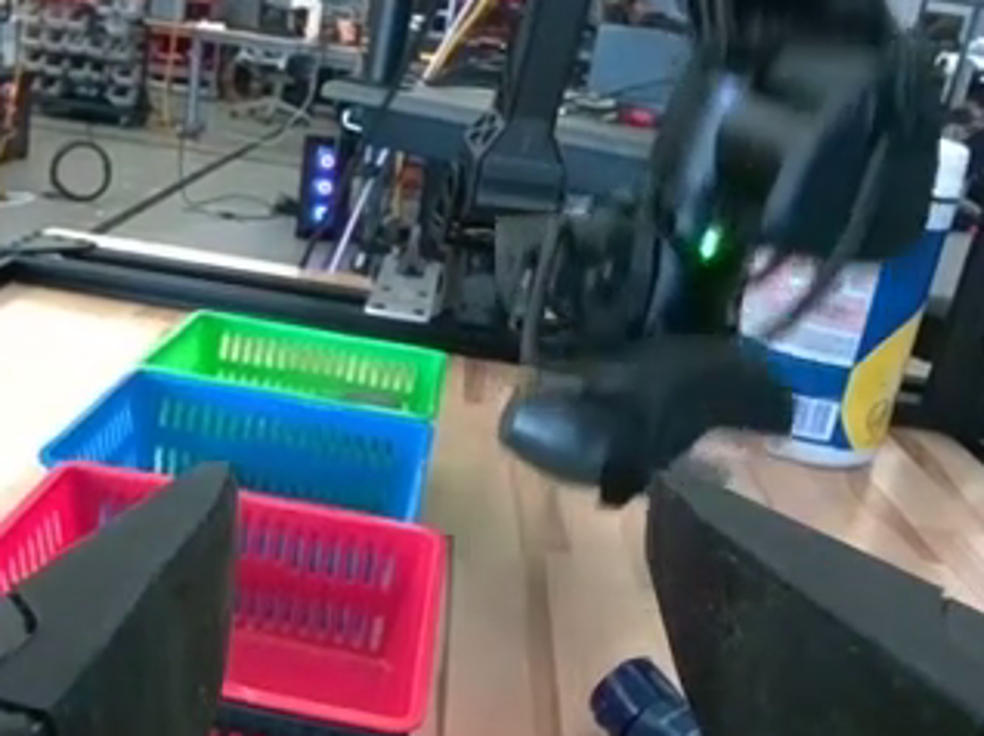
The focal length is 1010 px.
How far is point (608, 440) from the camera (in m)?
0.36
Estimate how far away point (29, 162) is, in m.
3.58
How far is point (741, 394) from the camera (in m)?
0.38
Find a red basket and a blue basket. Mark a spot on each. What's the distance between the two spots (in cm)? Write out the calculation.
Red basket: pixel (335, 570), depth ~ 36.8 cm
Blue basket: pixel (307, 449), depth ~ 42.6 cm
Offset across the image ~ 4.0 cm
Depth offset = 42.6 - 36.8 = 5.8 cm
Straight-line distance = sqrt(offset across the image**2 + depth offset**2) = sqrt(4.0**2 + 5.8**2) = 7.0 cm
